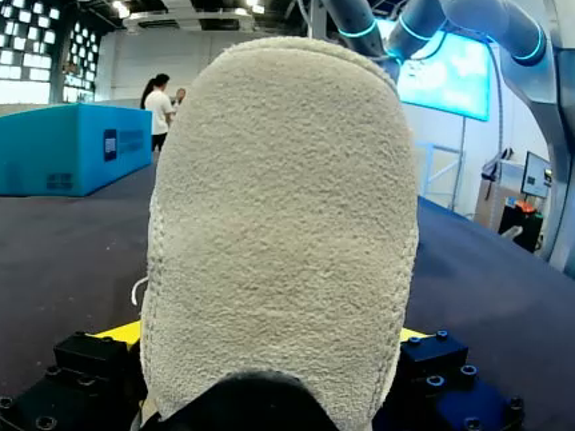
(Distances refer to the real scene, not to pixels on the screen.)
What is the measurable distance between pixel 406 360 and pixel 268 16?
7.56 m

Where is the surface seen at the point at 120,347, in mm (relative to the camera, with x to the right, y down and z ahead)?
(-53, 43, 72)

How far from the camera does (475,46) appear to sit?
60.12 inches

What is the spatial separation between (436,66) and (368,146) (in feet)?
7.39

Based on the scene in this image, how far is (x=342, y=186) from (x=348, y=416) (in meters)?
0.06

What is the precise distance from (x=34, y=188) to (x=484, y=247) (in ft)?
2.19

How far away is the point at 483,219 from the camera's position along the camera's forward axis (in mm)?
2405

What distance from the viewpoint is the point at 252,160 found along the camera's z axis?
0.07m

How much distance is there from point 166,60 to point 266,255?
7.34 metres

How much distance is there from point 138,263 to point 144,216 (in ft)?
0.38

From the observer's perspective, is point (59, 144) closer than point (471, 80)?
Yes

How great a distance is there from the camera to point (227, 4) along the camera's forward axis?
5.14 m

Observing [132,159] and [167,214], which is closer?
[167,214]

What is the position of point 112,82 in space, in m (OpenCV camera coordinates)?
(-4.154, -3.259, 5.307)

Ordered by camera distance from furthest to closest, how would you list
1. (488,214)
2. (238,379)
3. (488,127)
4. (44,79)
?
(44,79), (488,127), (488,214), (238,379)

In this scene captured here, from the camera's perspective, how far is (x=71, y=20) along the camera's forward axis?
360.3 cm

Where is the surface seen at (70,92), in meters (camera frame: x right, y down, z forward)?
(-4.767, -2.766, 4.447)

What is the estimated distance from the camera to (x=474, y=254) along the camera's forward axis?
28.7 centimetres

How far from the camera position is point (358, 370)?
63 mm

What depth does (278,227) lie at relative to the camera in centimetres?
6.4

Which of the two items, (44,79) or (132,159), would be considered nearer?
(132,159)

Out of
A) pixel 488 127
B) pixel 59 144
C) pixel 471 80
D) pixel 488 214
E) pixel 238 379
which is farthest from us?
pixel 488 127

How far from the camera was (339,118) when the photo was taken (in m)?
0.07
